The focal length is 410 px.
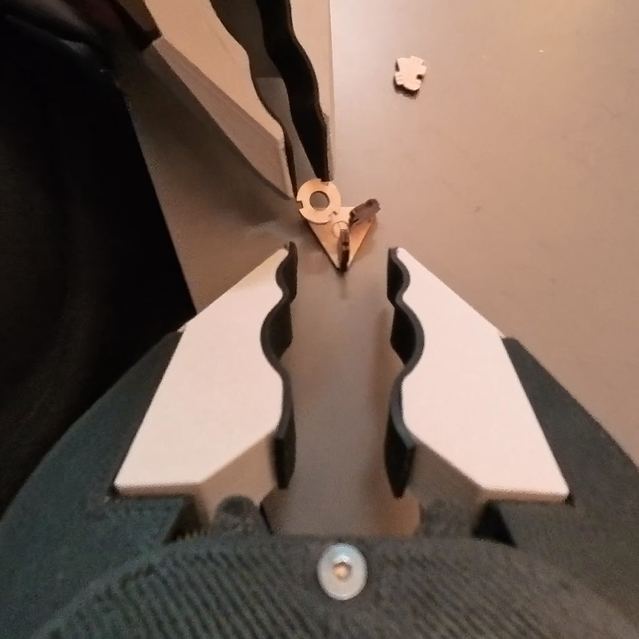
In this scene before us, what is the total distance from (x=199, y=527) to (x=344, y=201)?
0.452ft

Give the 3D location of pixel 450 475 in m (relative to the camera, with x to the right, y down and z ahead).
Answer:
(0.021, 0.025, 0.067)

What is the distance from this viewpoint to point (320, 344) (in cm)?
16.9

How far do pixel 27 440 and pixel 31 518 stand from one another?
0.114 metres

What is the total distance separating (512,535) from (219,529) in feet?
0.134

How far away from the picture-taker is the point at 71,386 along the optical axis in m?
0.166

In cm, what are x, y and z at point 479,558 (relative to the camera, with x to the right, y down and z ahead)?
(2.0, 2.9, 5.3)

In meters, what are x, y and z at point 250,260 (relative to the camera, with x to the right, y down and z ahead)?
(-0.028, -0.026, 0.172)

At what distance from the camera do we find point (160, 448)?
72 millimetres

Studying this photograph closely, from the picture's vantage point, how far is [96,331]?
0.168 metres

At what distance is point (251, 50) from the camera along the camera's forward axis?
0.493ft

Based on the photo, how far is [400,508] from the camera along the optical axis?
0.532ft

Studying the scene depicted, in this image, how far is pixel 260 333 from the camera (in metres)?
0.095

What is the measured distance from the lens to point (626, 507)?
0.061 meters

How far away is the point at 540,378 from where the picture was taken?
0.265 feet

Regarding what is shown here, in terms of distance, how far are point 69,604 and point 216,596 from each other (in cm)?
1.8
